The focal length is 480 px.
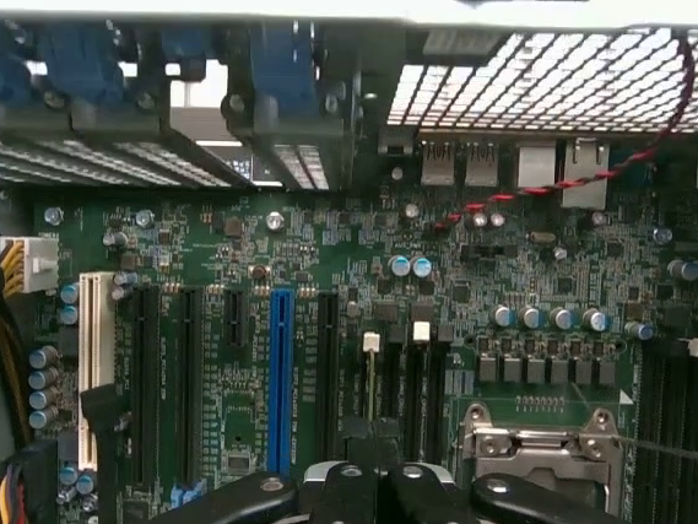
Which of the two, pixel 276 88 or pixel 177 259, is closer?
pixel 276 88

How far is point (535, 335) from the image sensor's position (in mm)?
216

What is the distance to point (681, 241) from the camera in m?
0.216

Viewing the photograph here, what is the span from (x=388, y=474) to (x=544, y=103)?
11.5 cm

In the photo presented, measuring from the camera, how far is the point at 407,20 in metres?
0.066

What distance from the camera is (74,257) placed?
215 millimetres

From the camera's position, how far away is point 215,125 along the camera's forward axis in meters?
0.115

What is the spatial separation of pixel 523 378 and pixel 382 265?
80 millimetres

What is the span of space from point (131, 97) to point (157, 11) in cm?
4.6

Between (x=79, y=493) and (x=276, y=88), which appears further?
(x=79, y=493)

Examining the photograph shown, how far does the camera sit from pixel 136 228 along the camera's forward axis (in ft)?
0.706

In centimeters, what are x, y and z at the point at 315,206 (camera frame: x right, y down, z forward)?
(-1.5, -2.4, 21.5)

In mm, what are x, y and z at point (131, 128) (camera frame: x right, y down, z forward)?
(-49, -30, 107)

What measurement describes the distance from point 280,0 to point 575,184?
124 millimetres

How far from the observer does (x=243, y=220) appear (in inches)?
8.47

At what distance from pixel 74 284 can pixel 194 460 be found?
0.313 feet

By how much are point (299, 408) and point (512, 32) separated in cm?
18.4

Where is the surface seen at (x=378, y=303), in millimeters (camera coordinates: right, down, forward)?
(13, 18, 211)

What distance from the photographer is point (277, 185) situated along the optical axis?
0.683 ft

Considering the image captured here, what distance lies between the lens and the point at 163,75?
0.106 m

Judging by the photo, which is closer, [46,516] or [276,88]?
[276,88]
